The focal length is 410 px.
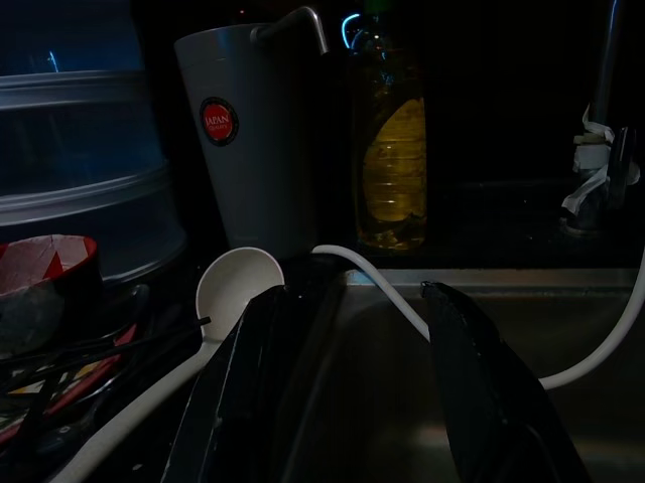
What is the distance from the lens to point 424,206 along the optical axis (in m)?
0.442

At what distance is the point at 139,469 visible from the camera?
213 millimetres

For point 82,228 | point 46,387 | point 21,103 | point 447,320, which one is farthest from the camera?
point 82,228

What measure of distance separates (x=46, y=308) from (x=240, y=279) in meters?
0.137

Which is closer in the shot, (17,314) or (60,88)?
(17,314)

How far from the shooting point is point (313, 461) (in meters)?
0.275

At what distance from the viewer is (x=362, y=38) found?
398 mm

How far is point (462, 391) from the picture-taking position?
0.269 feet

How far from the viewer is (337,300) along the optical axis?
410mm

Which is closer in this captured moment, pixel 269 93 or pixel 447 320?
pixel 447 320

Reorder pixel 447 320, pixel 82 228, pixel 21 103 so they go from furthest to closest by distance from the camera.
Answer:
pixel 82 228, pixel 21 103, pixel 447 320

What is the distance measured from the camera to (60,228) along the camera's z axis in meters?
0.395

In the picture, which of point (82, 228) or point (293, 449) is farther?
point (82, 228)

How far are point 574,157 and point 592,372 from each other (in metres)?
0.209

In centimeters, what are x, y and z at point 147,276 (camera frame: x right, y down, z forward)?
(-18.8, 4.7, 42.7)

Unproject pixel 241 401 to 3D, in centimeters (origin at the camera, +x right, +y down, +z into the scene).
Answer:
(-1.4, 2.9, 6.8)

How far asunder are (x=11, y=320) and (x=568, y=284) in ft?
1.510

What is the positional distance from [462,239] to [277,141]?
8.90 inches

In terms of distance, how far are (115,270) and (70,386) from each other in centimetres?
18.0

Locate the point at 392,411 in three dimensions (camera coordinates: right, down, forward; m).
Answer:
(0.070, 0.189, 0.425)

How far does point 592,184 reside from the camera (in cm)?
37.1

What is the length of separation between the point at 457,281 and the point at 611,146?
188mm

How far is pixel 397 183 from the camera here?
0.440 m
